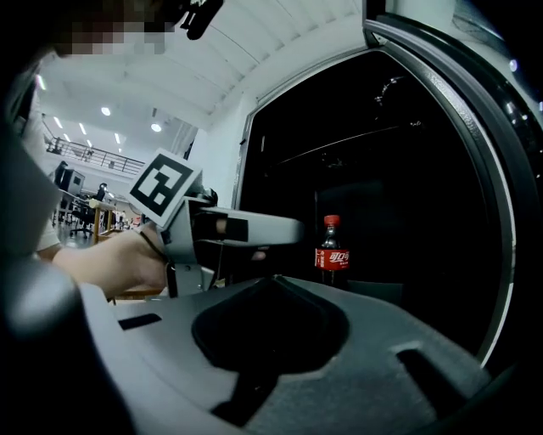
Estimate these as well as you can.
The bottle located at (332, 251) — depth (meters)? 0.194
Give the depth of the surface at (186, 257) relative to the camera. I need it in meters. 0.108
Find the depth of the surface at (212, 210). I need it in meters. 0.120
